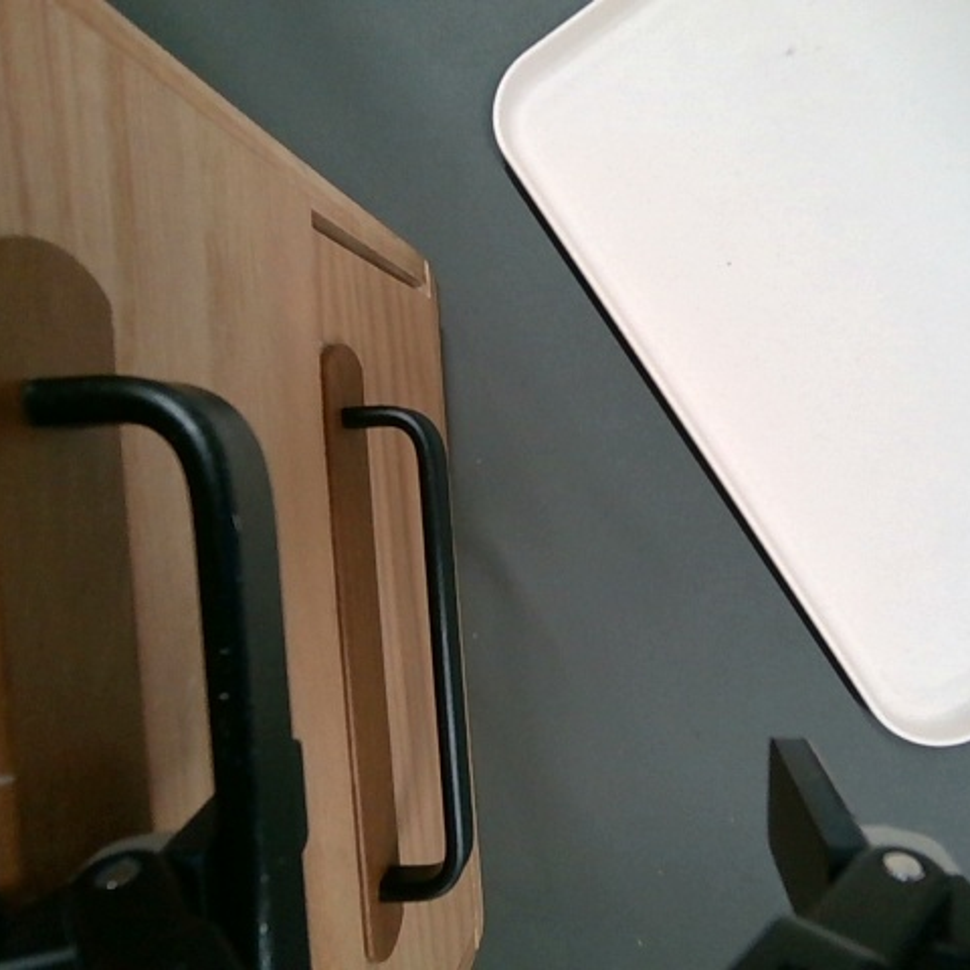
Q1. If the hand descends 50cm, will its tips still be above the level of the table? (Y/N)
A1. N.

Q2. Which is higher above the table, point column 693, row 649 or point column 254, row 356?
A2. Point column 254, row 356.

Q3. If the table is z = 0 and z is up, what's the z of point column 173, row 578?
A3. 23.3cm.

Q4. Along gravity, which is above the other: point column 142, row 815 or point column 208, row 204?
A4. Point column 142, row 815.

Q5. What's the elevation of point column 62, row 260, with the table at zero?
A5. 25.2cm.

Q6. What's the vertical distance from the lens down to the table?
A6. 37.5cm.

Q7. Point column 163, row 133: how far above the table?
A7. 21.5cm.

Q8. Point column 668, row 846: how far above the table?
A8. 0.0cm.

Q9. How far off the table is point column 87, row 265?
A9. 24.4cm.

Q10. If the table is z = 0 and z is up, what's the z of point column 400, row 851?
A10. 11.8cm.

